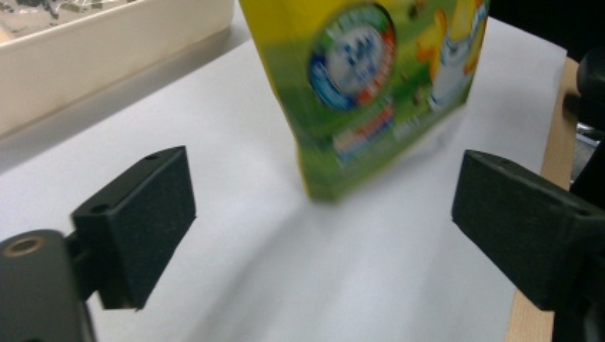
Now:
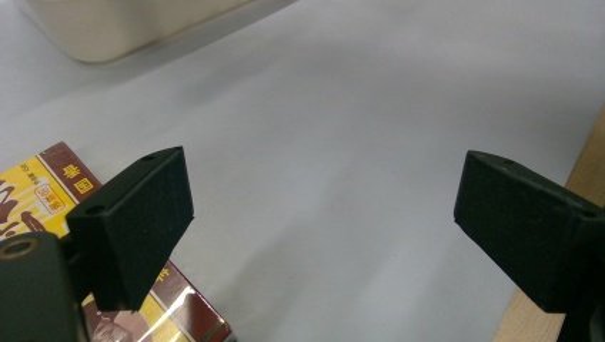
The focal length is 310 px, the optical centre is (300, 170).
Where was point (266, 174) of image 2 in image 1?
[195, 283]
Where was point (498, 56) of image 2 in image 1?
hidden
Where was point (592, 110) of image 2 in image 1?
[535, 156]
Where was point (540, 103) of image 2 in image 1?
[488, 152]
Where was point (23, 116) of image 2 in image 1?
out of view
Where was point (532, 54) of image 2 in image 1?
[475, 98]
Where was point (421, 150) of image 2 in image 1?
[375, 224]
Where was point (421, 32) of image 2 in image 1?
hidden
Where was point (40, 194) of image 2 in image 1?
out of view
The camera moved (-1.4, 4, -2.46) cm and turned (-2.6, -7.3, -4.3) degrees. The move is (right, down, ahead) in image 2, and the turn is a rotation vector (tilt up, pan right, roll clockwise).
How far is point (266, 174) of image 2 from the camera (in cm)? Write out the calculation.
Match in image 1: (195, 283)
Lens distortion: small
Corrected for the turn = (195, 283) rotated by (2.6, 7.3, 4.3) degrees = (231, 257)
Parallax in y = 257 − 174 = 83 px
Pixels from centre = 257 − 170 = 87 px
Depth = (focal length × move down − pixels from centre × move ahead) ÷ parallax = (310 × 4 − 87 × (-2.46)) ÷ 83 = (1240 − (-214.02)) ÷ 83 = 1454.02 ÷ 83 = 17.5 cm
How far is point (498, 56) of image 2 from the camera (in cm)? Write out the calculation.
Match in image 1: hidden, so can't triangulate
Estimated depth ≈ 26.1 cm
